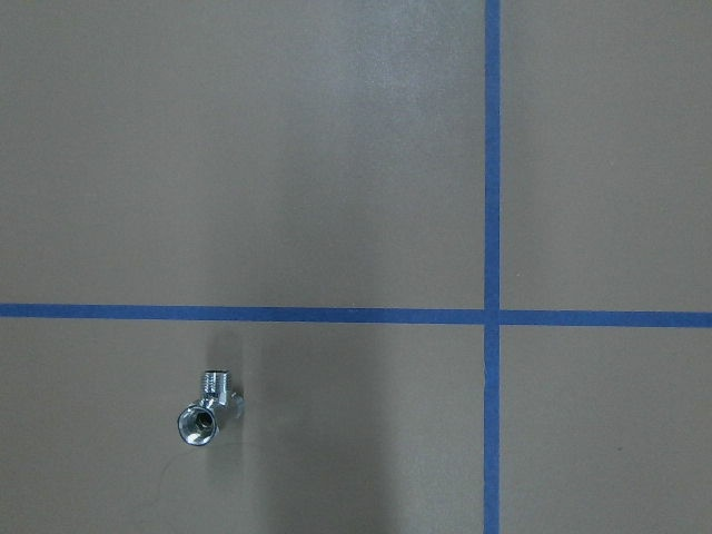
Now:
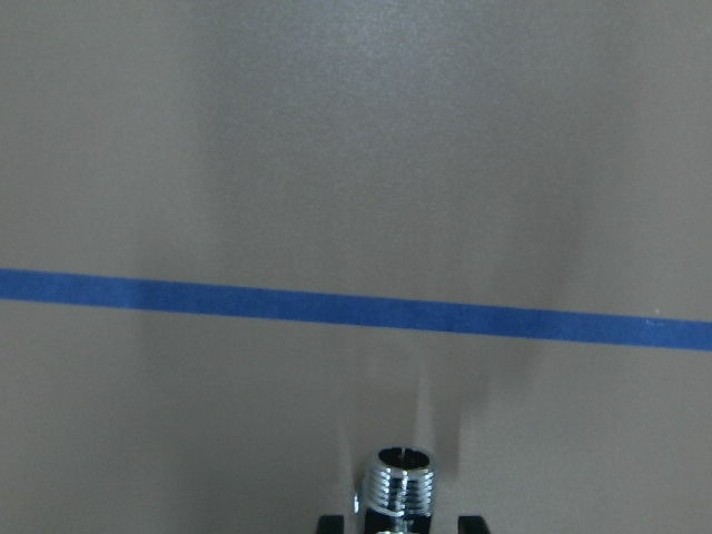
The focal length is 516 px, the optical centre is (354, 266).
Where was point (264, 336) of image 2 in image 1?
[171, 327]
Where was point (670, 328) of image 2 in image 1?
[360, 312]
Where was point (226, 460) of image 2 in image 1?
[156, 387]
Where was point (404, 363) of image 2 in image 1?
[234, 336]
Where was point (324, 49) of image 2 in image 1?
[191, 200]
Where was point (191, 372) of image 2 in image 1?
[140, 346]
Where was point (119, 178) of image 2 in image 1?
[109, 262]
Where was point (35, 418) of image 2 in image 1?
[74, 371]
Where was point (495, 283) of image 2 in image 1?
[273, 296]
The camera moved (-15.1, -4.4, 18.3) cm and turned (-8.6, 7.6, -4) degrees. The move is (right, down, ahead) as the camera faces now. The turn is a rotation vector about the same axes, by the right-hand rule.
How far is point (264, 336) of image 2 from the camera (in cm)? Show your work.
Match in image 1: (171, 327)
Lens distortion: small
Without the rotation = (171, 327) rotated by (8.6, -7.6, 4) degrees = (89, 234)
Parallax in x = 89 − 264 = -175 px
Pixels from centre = 89 − 354 = -265 px
Depth = (focal length × move right − pixels from centre × move ahead) ÷ parallax = (516 × (-15.1) − (-265) × 18.3) ÷ (-175) = (-7791.6 − (-4849.5)) ÷ (-175) = -2942.1 ÷ (-175) = 16.8 cm
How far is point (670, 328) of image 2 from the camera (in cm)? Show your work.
Match in image 1: (360, 312)
Lens distortion: small
Without the rotation = (360, 312) rotated by (8.6, -7.6, 4) degrees = (291, 232)
Parallax in x = 291 − 670 = -379 px
Pixels from centre = 291 − 354 = -63 px
Depth = (focal length × move right − pixels from centre × move ahead) ÷ parallax = (516 × (-15.1) − (-63) × 18.3) ÷ (-379) = (-7791.6 − (-1152.9)) ÷ (-379) = -6638.7 ÷ (-379) = 17.5 cm
